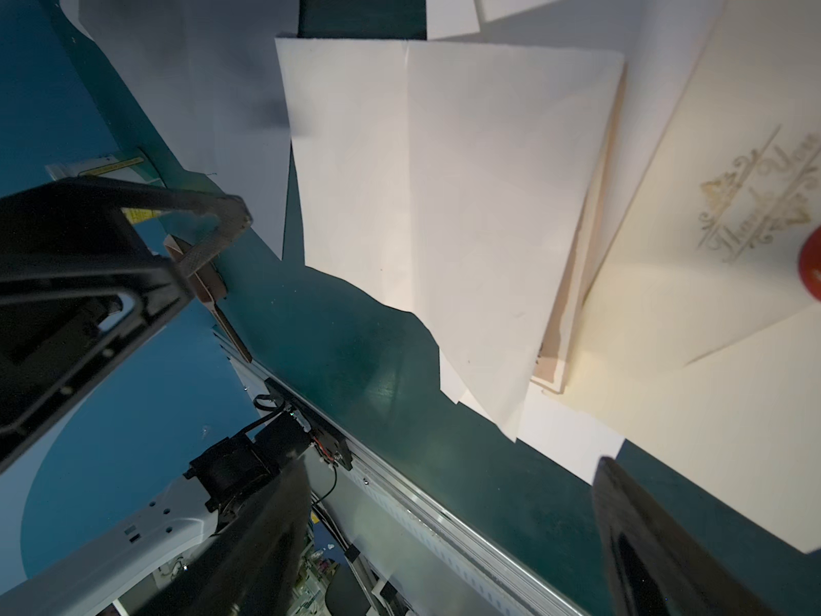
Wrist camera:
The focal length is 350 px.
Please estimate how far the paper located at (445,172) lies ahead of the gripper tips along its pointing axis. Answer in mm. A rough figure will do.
100
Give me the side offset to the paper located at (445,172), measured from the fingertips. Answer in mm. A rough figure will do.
left by 1
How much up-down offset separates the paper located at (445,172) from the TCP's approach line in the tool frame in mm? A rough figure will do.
up by 62
